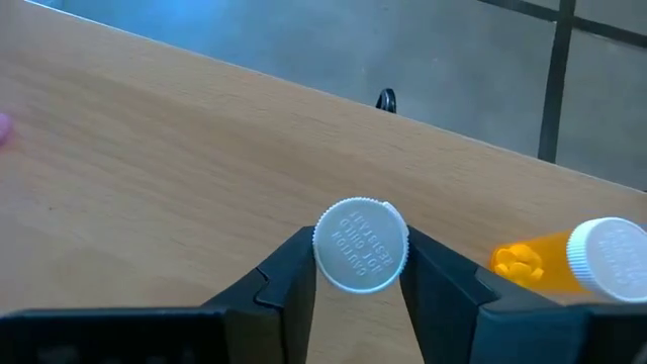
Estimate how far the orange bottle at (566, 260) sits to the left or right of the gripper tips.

right: 7.0 cm

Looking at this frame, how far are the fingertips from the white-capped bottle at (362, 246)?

approx. 1.7 cm

